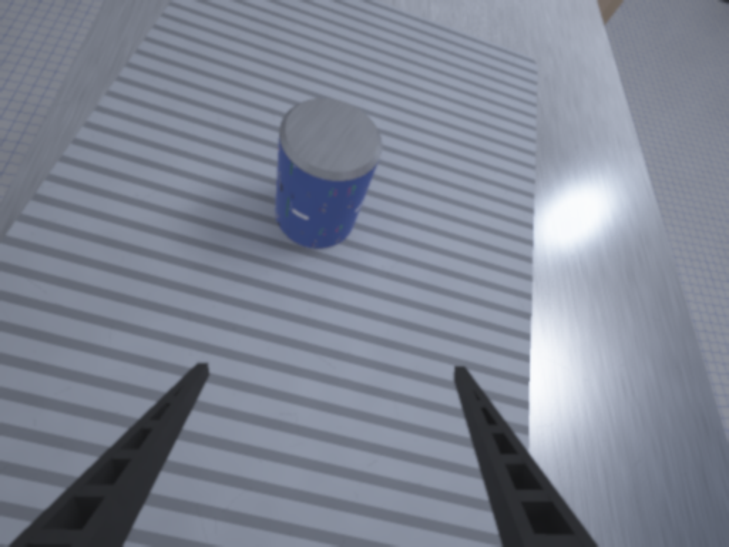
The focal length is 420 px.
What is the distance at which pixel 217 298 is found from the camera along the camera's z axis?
339 millimetres

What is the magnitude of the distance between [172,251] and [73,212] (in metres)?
0.085

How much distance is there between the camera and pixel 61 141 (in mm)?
367

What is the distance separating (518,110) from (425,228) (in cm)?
23.1

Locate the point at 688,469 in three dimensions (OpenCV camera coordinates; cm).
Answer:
(28.8, 17.4, 37.0)

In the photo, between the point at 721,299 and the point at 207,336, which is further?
the point at 721,299

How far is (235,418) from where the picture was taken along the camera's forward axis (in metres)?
0.306

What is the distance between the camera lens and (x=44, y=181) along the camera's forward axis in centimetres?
34.8

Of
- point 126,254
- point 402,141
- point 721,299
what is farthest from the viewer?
point 721,299

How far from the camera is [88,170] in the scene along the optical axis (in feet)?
1.183

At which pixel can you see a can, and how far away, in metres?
(323, 170), 0.279 metres

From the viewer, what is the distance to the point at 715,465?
37.8 cm

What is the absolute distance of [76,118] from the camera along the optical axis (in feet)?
1.246

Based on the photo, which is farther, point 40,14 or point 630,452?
point 40,14

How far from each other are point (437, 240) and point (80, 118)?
35.0cm

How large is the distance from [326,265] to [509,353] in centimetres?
18.3

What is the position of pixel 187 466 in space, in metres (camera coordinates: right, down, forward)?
(-0.122, 0.133, 0.287)

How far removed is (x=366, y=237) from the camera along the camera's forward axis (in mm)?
394
